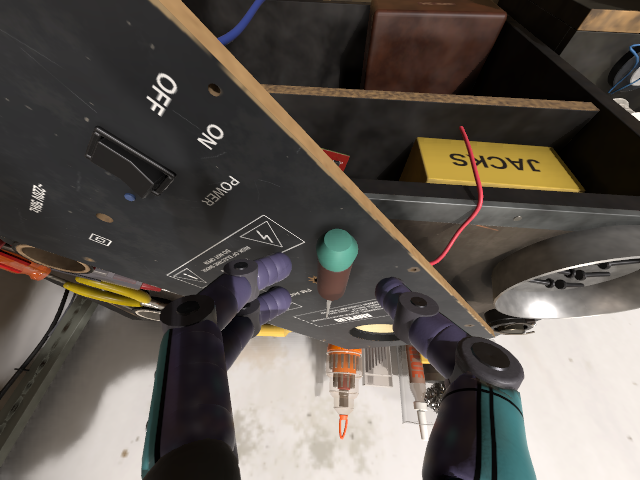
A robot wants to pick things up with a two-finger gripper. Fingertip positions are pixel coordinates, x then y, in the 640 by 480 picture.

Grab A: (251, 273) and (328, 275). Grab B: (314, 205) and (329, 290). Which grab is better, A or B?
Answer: B

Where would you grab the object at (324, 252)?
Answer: [[293, 256], [373, 261]]

